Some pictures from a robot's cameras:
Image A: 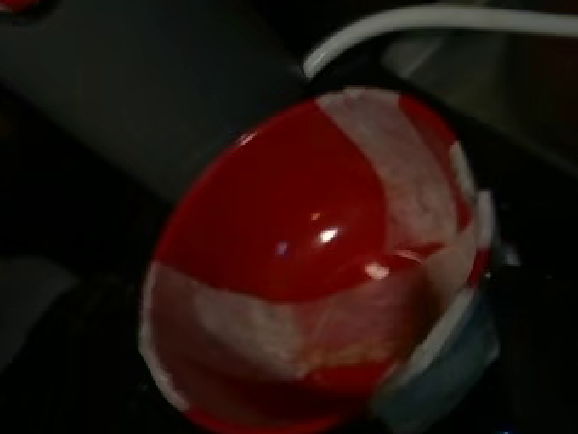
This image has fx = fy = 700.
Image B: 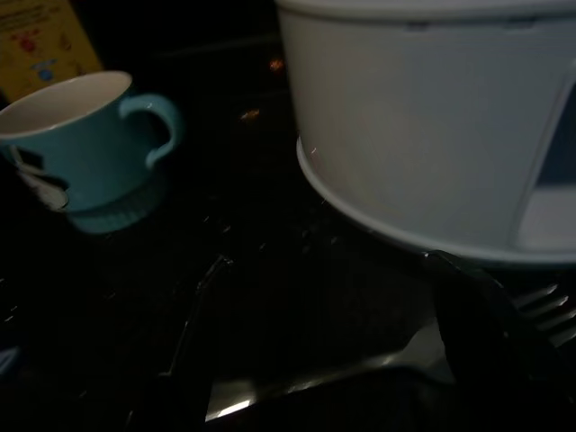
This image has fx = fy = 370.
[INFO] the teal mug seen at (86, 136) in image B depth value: 19.4 cm.
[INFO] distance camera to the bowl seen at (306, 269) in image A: 28.4 cm.
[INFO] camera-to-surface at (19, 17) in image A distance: 26.6 cm.
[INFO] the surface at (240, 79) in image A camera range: 33.7 cm.
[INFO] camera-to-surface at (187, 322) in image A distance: 26.0 cm.
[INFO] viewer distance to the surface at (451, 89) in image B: 11.9 cm.
